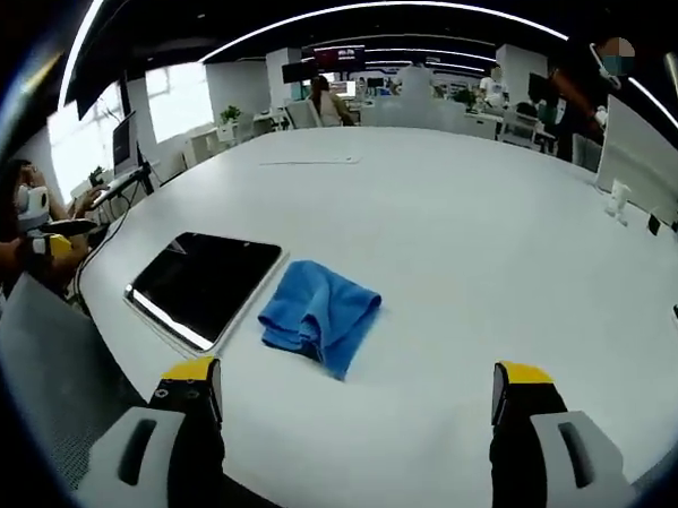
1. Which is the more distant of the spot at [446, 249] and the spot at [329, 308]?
spot at [446, 249]
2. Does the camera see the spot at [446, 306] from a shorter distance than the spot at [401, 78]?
Yes
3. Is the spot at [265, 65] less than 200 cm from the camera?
No
